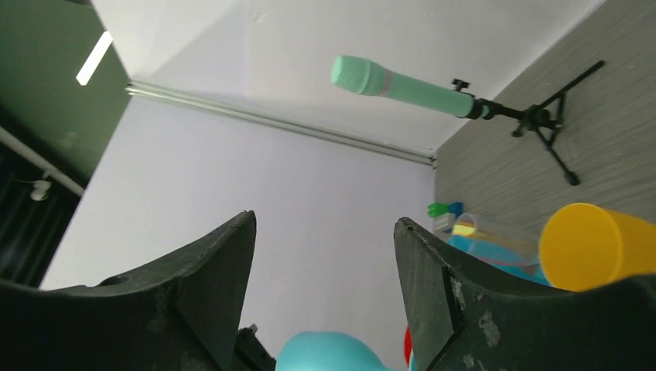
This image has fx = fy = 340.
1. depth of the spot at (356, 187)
The depth is 101.6 cm.
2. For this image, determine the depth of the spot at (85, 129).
Estimated at 212.0 cm.
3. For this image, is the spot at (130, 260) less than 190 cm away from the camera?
yes
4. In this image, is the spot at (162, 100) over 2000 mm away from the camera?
no
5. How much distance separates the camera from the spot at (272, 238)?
Roughly 90.7 cm.
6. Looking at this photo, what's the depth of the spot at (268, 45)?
76.4 cm.
